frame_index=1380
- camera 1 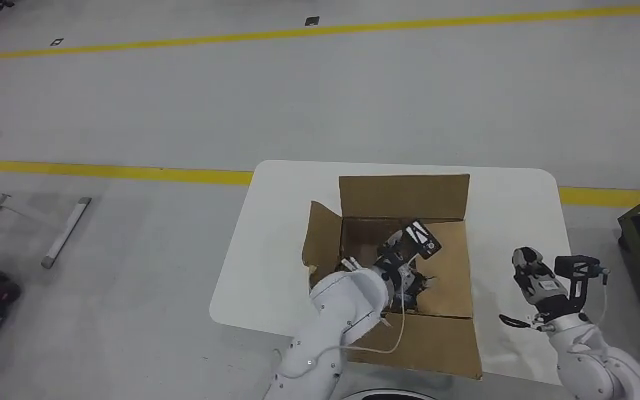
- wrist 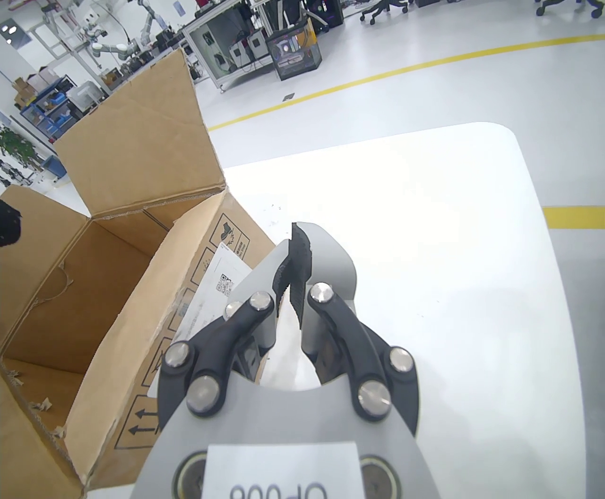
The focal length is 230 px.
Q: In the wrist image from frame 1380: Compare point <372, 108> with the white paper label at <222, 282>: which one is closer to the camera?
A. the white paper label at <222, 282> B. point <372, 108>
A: A.
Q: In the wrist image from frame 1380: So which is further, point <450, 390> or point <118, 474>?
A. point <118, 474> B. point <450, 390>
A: B.
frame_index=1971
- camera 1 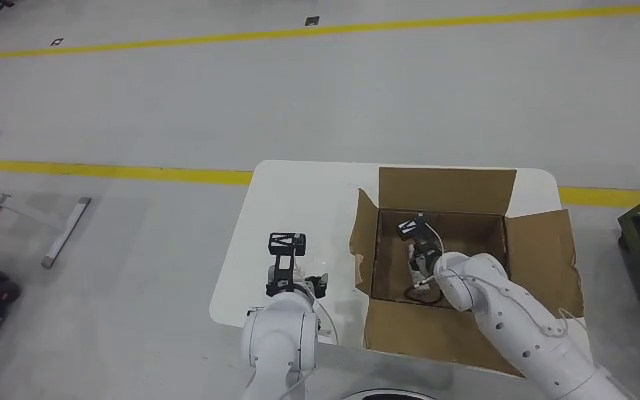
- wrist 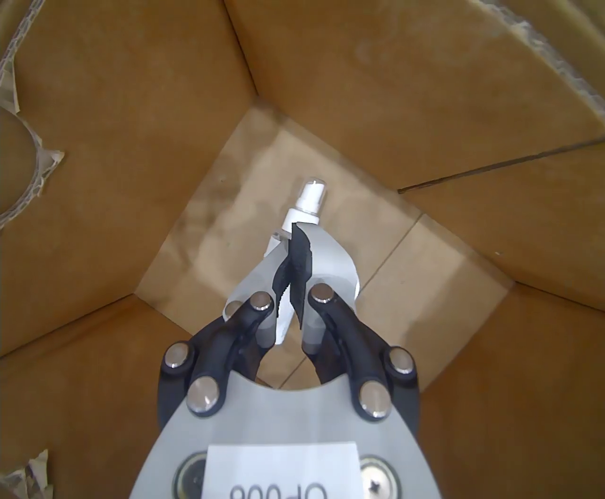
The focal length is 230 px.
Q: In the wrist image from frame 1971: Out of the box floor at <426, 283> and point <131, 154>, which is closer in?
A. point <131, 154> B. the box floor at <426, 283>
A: A.
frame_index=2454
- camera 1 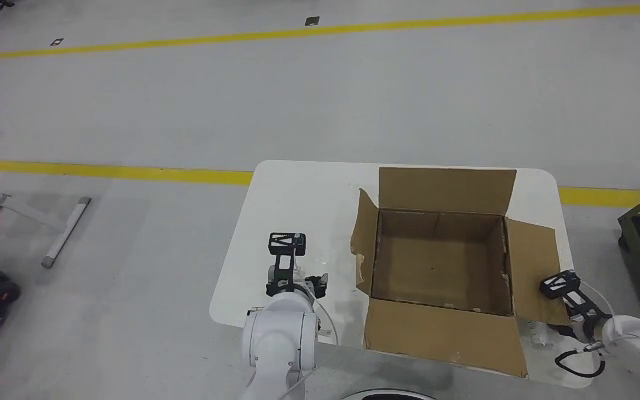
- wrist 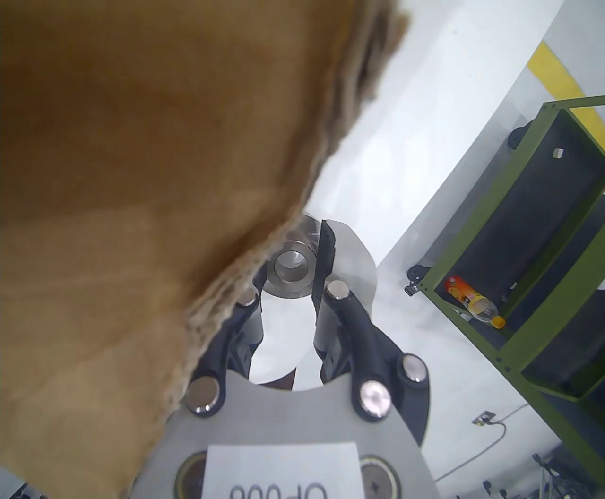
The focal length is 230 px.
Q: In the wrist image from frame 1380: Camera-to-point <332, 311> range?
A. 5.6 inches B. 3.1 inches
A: B.
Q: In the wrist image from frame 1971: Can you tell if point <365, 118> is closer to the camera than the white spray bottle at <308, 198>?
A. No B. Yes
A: B.
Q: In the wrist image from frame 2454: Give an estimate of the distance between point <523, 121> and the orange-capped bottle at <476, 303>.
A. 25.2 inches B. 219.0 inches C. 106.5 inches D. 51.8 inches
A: A.
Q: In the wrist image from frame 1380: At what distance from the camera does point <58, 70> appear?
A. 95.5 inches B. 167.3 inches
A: B.
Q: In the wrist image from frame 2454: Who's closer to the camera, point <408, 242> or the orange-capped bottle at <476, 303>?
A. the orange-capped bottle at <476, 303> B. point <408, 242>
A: A.
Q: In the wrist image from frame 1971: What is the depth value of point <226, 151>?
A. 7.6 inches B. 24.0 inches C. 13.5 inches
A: A.
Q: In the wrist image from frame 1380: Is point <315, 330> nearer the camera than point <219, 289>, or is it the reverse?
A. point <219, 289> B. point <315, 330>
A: B.
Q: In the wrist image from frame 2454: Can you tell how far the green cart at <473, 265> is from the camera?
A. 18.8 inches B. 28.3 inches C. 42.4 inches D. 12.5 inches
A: B.
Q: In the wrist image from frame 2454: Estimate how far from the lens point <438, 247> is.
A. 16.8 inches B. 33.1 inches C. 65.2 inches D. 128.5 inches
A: B.
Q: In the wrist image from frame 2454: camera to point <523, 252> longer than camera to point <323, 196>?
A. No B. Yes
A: B.
